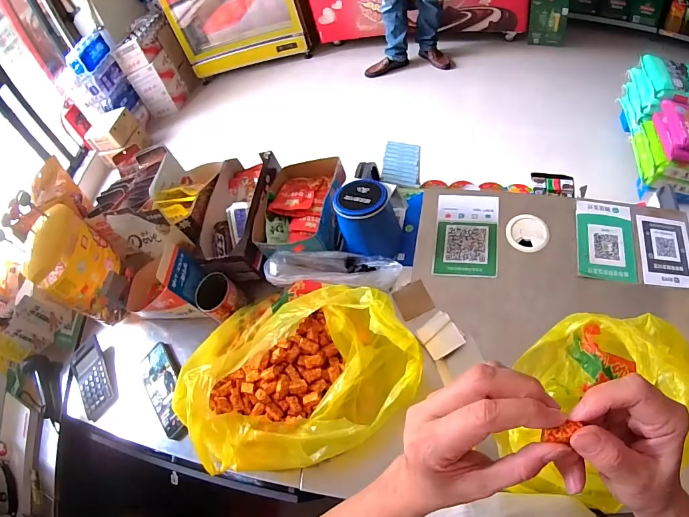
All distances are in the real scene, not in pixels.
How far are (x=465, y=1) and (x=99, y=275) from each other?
6.955 feet

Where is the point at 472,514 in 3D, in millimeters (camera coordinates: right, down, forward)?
(113, 250, 332)

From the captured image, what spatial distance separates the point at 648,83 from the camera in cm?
129.5

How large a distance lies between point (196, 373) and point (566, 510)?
445 millimetres

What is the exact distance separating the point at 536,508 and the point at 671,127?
1.559 metres

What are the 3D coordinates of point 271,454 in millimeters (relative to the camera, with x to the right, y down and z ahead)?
(-100, 228, 453)

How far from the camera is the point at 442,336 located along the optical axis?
1.712 feet

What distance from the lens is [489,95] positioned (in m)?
1.849

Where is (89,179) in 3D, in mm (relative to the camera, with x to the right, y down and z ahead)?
(-1423, -460, 1898)

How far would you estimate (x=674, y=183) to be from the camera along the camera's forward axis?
1.235 m

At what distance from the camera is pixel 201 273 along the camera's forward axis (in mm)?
630

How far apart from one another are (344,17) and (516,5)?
3.120 ft

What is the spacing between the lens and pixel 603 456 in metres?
0.159

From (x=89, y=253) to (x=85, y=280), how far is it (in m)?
0.044

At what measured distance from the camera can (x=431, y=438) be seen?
19.3 centimetres

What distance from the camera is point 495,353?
0.513m

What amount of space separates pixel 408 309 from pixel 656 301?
0.375 meters

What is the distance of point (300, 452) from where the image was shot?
1.452 feet
